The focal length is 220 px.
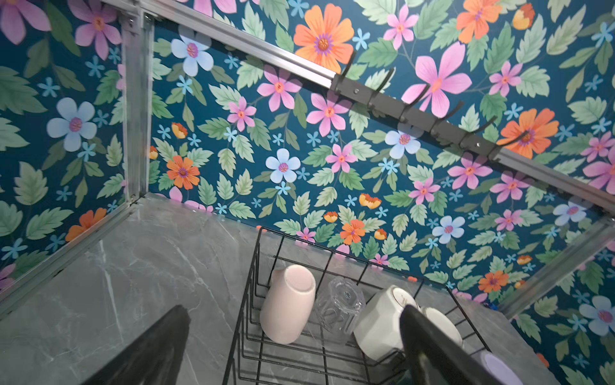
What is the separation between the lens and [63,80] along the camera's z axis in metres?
0.340

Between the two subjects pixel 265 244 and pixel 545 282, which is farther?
pixel 545 282

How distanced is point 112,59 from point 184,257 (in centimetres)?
38.5

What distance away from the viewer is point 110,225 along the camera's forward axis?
0.445 metres

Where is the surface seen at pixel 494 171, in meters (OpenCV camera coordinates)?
(0.498, -0.052, 0.540)

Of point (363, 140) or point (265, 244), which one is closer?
point (363, 140)

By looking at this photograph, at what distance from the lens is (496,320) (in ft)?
2.151

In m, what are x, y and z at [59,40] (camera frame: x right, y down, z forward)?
(-0.354, -0.215, 0.319)

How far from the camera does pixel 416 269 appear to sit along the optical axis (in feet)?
2.206

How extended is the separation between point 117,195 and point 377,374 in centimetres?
67.9

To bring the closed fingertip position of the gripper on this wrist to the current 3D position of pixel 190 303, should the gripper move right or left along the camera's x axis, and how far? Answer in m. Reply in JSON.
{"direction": "left", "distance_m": 0.186}

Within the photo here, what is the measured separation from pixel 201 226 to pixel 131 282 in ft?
0.598

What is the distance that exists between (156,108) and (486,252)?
966mm

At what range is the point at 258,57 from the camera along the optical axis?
0.425m

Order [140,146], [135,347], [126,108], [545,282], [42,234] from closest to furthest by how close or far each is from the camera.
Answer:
1. [135,347]
2. [42,234]
3. [126,108]
4. [140,146]
5. [545,282]

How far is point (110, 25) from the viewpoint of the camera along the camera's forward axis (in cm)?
38.6

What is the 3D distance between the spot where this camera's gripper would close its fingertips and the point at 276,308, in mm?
270

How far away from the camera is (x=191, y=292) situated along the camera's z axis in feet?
1.285

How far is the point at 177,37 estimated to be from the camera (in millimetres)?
438

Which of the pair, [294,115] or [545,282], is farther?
[545,282]

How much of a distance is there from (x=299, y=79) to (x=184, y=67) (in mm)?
246

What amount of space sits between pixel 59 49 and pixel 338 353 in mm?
650

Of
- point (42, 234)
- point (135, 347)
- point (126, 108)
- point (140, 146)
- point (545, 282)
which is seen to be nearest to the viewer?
point (135, 347)

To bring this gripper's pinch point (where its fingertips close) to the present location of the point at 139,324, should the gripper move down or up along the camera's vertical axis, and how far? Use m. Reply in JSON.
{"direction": "down", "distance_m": 0.134}

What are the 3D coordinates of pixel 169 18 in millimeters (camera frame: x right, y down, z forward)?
(-240, -308, 402)

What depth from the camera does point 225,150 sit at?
0.535 meters

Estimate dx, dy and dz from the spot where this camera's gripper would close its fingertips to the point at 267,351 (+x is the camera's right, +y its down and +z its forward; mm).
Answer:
(-49, 195, 261)
